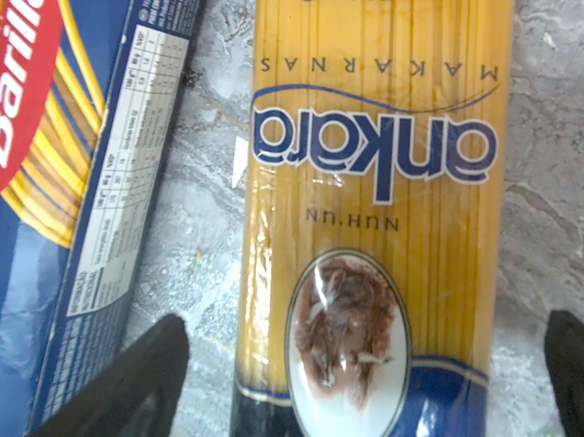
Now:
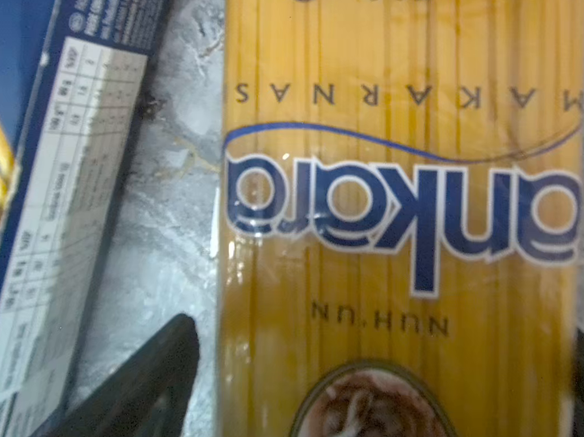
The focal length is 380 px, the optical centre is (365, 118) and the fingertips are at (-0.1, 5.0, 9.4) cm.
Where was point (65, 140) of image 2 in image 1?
[135, 95]
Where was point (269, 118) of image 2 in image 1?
[283, 82]
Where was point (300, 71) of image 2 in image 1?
[304, 49]
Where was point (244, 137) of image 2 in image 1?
[266, 95]
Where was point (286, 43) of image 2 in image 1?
[296, 29]
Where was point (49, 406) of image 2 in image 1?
[122, 288]
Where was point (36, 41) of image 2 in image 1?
[119, 27]
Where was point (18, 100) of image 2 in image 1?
[108, 66]
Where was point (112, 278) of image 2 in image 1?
[164, 203]
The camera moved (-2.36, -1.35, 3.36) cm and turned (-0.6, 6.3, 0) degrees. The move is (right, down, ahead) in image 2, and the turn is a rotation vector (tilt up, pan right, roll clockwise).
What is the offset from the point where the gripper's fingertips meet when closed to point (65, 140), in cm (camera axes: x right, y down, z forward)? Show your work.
Match in image 1: (135, 95)
Lens distortion: small, but non-square pixels can throw off triangulation
Depth ≈ 8.6 cm
Right of the camera = (x − centre x) × depth ÷ focal length = (65 − 365) × 8.6 ÷ 380 = -6.8 cm
Down from the camera = (y − centre y) × depth ÷ focal length = (140 − 118) × 8.6 ÷ 380 = 0.5 cm
From the fingertips = (right, down, depth) − fingertips = (-6.8, 0.5, 8.6) − (-0.1, 5.0, 9.4) = (-6.7, -4.5, -0.8) cm
Would closing now pinch that exact spot? no
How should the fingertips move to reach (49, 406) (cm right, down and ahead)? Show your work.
Match in image 1: (122, 288)
Lens distortion: small
With the camera's turn undone = (122, 288) rotated by (0.6, -6.3, 0) degrees = (60, 297)
Disparity in y = 297 − 406 = -109 px
Pixels from centre = 297 − 118 = 179 px
Depth = (focal length × move down − pixels from centre × move ahead) ÷ disparity = (380 × (-1.35) − 179 × 3.36) ÷ (-109) = (-513 − 601.44) ÷ (-109) = -1114.44 ÷ (-109) = 10.2 cm
Right of the camera ≈ -8.5 cm
Down from the camera ≈ 7.3 cm
From the fingertips = (right, down, depth) − fingertips = (-8.5, 7.3, 10.2) − (-0.1, 5.0, 9.4) = (-8.4, 2.3, 0.8) cm
Would closing now pinch that exact spot? no
